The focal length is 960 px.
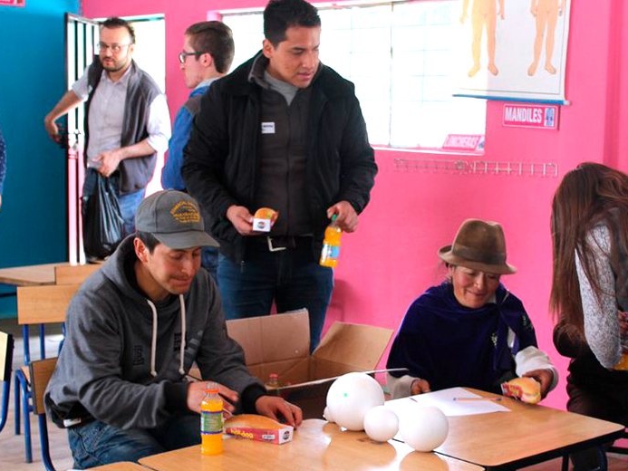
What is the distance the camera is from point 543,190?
463cm

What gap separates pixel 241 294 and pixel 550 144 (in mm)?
1801

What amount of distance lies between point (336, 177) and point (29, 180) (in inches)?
176

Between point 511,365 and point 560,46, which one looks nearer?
point 511,365

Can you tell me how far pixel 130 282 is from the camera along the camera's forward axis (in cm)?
278

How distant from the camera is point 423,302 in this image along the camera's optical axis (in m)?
3.42

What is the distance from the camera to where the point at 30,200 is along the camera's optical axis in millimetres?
7641

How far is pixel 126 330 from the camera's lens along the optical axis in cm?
277

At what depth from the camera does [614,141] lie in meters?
4.36

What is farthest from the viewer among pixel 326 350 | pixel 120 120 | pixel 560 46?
pixel 120 120

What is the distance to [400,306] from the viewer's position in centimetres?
538

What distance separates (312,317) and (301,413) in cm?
119

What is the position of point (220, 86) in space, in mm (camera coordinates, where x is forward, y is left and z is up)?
(3733, 362, 578)

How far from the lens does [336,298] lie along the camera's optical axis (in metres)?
5.74

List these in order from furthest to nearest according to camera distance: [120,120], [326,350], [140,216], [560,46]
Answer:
[120,120] → [560,46] → [326,350] → [140,216]

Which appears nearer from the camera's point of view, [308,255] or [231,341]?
[231,341]

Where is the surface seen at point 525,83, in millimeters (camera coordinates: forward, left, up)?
(4617, -1020, 733)

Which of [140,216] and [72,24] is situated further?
[72,24]

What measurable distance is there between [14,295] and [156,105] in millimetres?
2132

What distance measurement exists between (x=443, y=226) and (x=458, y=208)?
155 mm

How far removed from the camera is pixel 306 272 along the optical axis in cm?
371

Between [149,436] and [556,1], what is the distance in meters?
2.88

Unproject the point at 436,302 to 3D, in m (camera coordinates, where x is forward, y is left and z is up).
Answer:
(3.42, -0.44, -0.24)
